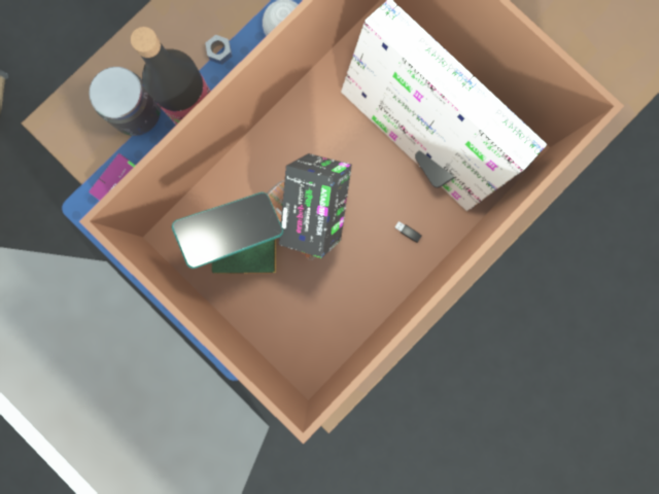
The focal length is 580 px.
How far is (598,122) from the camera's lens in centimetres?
75.4

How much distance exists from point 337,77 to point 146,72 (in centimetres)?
34.3

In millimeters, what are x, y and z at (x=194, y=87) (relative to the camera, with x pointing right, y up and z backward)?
(-184, 216, -787)

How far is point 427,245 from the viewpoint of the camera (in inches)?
37.71

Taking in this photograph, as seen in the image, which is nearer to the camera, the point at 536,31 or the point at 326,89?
the point at 536,31

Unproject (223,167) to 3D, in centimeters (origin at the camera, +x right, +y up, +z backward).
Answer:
(-17.6, 13.3, -96.5)

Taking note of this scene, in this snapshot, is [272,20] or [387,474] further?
[387,474]

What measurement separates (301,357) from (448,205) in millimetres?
350

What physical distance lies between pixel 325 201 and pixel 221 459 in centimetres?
79.2

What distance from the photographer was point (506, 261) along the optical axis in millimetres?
1890

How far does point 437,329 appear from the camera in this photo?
1872 mm

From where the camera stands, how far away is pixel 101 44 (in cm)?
193.6

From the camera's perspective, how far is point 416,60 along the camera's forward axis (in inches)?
30.32

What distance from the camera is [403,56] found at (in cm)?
76.9

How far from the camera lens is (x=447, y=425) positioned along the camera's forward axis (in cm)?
184.9

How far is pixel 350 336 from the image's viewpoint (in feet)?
3.102

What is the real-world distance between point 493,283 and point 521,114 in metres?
1.009

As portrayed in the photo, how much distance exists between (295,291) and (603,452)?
4.650 ft

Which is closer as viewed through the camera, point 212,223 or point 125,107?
point 212,223

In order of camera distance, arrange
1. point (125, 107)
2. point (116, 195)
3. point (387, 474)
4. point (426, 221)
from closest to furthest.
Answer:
1. point (116, 195)
2. point (125, 107)
3. point (426, 221)
4. point (387, 474)

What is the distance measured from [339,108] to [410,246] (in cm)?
26.1

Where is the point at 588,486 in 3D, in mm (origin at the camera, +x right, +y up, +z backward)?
(822, -760, -1837)

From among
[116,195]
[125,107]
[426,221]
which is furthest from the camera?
[426,221]
